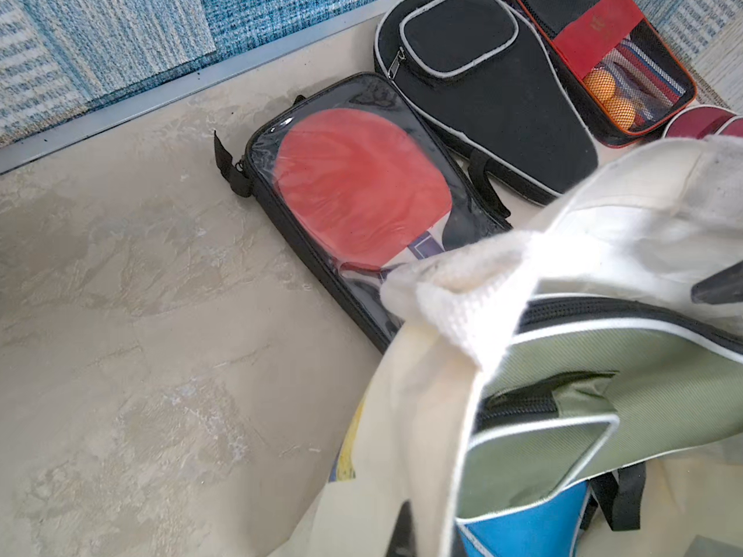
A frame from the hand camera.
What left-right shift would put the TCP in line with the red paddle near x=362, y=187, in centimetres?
left by 6.0 centimetres
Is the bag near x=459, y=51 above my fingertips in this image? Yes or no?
yes
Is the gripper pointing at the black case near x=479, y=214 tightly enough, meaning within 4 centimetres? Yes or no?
no
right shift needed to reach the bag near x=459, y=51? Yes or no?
yes
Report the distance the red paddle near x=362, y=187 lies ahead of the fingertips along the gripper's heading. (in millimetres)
~302 millimetres
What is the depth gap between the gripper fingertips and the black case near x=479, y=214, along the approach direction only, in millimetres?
~317 millimetres
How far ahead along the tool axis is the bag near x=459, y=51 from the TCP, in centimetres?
~41.7 centimetres
